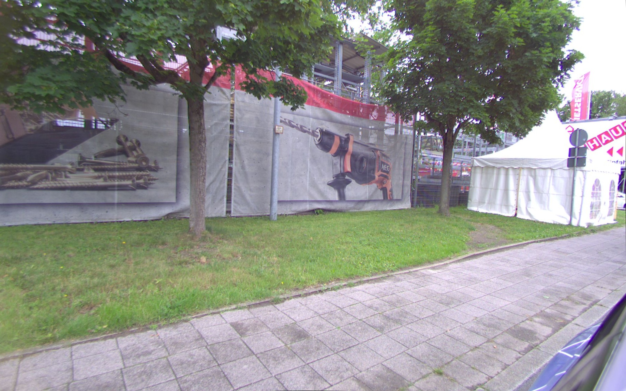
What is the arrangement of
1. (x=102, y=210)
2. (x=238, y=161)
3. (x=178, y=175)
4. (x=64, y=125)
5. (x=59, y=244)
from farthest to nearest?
(x=238, y=161) → (x=178, y=175) → (x=102, y=210) → (x=64, y=125) → (x=59, y=244)

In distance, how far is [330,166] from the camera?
425 inches

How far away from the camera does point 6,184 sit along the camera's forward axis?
20.1 ft

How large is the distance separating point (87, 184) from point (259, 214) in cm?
417

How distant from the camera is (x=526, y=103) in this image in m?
8.47

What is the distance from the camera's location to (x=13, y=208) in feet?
20.3

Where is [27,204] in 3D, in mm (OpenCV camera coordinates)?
(-5518, 232, 6359)

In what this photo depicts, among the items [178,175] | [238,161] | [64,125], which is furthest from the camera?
[238,161]

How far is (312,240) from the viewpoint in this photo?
6.54m

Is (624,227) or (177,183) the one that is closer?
(177,183)

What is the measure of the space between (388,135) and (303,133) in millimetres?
3957

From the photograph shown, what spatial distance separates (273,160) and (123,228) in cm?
390

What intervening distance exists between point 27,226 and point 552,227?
1334 cm

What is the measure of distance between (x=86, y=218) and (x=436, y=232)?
8017 millimetres

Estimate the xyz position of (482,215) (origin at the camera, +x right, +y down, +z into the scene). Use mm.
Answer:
(6507, 870, 12126)

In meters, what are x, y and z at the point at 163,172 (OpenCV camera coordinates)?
(-3.49, -0.45, 7.78)

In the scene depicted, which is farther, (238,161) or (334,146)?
(334,146)

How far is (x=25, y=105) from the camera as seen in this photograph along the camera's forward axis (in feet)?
14.0

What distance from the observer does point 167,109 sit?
25.3ft

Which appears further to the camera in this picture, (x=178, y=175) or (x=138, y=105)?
(x=178, y=175)

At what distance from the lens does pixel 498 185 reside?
531 inches

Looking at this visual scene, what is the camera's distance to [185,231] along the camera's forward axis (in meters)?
6.30

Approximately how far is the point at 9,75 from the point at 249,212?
5.88m
